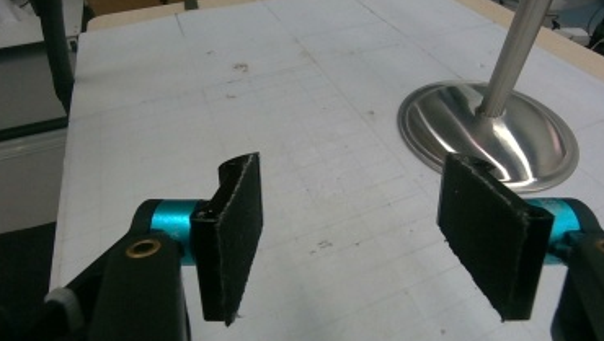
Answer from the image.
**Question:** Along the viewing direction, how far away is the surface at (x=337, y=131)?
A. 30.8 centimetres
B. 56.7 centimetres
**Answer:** A

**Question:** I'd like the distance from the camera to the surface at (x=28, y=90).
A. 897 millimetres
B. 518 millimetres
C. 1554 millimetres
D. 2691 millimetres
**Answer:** C

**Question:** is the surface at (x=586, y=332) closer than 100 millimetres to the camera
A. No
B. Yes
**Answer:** B

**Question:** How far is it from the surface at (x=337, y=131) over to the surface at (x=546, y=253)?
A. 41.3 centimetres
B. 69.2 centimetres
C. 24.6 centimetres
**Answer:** C

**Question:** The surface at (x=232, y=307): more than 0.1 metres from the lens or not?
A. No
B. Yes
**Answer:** A

